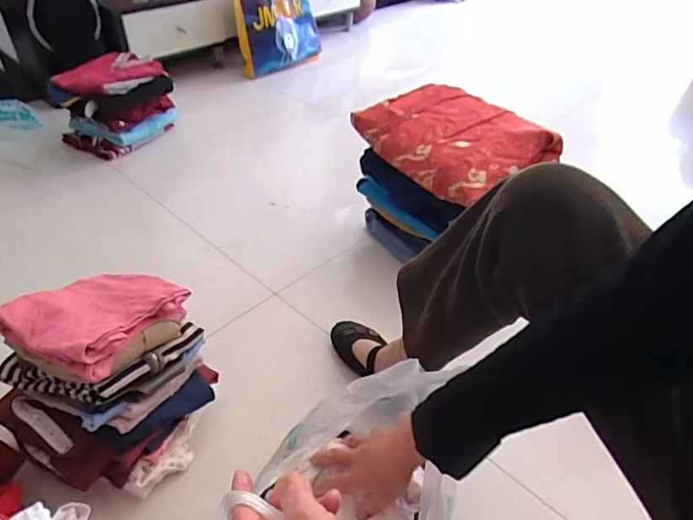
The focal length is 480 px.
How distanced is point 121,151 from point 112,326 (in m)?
1.10

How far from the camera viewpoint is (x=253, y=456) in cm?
76.0

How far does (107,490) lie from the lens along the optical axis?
670 mm

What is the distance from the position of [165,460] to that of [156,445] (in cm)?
3.8

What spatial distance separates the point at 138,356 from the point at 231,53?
6.778 feet

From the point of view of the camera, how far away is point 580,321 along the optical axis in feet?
1.26

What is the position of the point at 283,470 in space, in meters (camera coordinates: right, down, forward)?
(-0.065, 0.215, 0.486)

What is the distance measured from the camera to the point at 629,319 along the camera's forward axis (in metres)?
0.36

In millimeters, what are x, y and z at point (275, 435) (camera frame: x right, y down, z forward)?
(-121, 296, 798)

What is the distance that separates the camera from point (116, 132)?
148.2 cm

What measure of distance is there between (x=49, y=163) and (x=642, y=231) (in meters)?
1.61

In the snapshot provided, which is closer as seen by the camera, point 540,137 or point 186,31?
point 540,137

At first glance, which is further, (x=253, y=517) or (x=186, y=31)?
(x=186, y=31)

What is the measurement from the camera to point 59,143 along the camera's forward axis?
60.79 inches

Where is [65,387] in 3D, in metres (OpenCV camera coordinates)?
(-0.373, 0.169, 0.605)

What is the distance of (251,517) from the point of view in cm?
32.5

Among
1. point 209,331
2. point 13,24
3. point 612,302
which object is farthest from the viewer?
point 13,24

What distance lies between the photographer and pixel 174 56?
213.6cm

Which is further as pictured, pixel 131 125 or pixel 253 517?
pixel 131 125

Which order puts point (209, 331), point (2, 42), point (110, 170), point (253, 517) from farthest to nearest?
1. point (2, 42)
2. point (110, 170)
3. point (209, 331)
4. point (253, 517)

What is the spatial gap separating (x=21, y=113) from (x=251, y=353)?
4.564 ft

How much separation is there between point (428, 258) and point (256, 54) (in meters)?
1.85

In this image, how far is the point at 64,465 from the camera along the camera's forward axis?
62.0 cm
